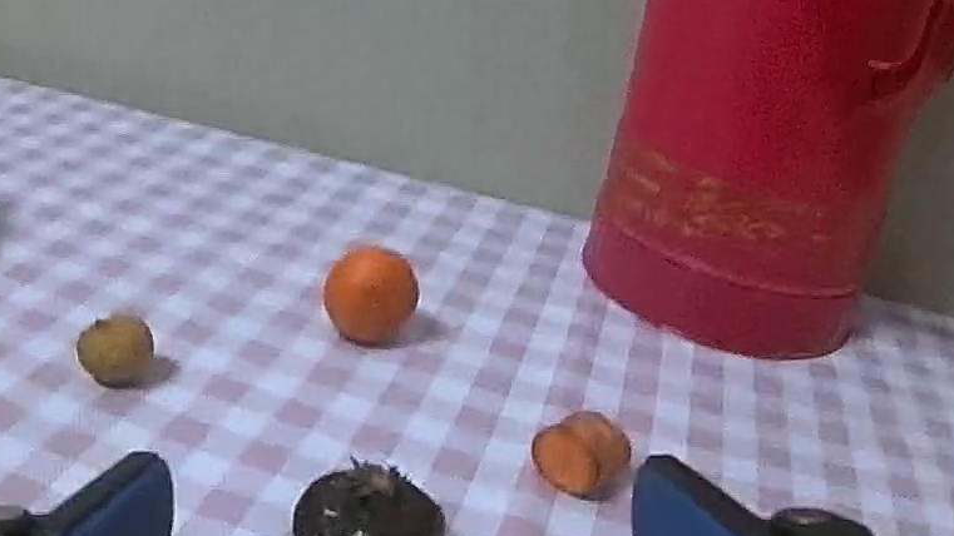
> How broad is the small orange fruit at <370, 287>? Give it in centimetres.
Somewhere near 3.6 cm.
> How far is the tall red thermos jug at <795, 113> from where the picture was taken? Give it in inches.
Estimated at 15.0 in.
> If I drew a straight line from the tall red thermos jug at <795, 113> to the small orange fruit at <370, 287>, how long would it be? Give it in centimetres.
Straight line: 19.8 cm.
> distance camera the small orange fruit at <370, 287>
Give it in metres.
About 0.366 m from the camera.
